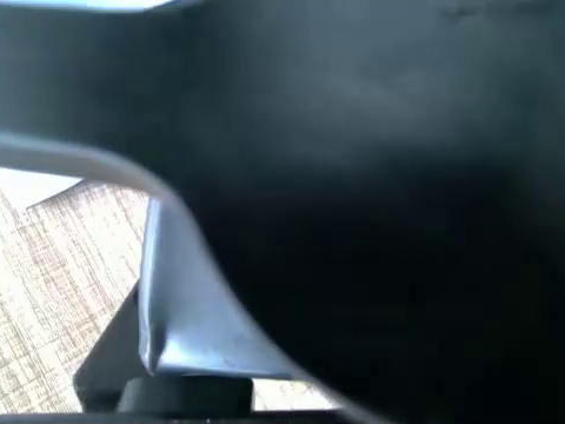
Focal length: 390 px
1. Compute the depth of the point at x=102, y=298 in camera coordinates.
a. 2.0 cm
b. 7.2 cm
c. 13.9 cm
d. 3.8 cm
c.
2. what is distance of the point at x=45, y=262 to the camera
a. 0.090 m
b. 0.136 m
b.
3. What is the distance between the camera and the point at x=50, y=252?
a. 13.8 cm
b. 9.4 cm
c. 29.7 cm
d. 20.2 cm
a.
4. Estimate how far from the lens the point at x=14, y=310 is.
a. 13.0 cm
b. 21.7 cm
a.
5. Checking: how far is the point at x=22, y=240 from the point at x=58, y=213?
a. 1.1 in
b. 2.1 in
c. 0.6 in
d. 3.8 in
c.
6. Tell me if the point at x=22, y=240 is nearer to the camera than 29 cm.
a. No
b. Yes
b.
